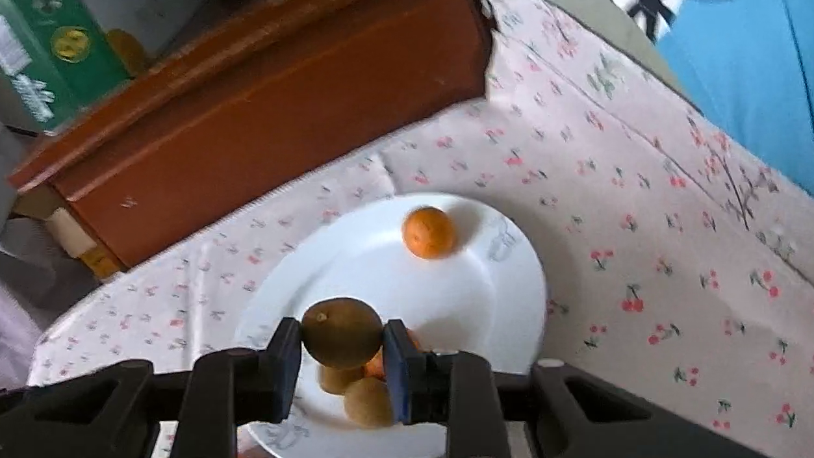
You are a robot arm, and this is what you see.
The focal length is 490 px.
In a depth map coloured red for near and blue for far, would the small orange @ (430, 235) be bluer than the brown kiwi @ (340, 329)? yes
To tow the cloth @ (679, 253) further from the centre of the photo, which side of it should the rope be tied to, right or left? right
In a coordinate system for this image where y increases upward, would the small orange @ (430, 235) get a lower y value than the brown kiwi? no
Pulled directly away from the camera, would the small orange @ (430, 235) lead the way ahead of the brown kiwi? yes
